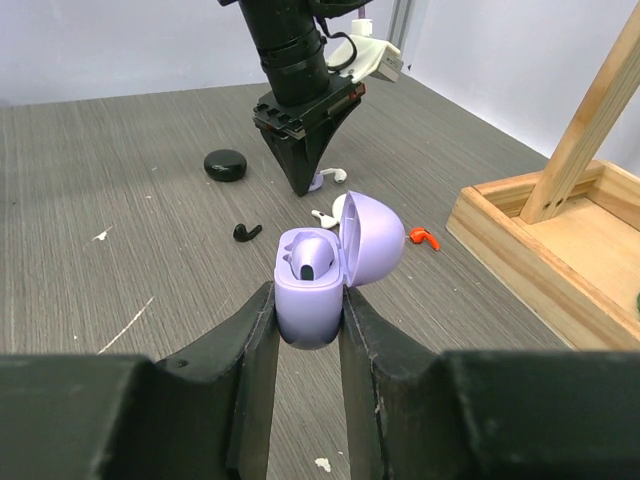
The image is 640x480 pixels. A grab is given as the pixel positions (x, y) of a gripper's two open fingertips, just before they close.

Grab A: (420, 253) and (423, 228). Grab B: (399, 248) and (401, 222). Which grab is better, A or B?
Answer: A

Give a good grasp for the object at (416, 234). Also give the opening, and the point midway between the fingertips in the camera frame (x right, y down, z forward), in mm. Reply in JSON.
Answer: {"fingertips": [[417, 257], [421, 223]], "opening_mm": 56, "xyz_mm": [108, -5, 403]}

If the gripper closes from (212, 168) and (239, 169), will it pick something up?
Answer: No

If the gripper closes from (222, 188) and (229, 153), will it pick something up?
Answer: Yes

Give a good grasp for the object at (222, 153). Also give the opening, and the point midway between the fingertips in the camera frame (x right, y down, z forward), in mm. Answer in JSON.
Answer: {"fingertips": [[195, 170], [255, 169]], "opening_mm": 69, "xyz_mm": [-104, -87, 459]}

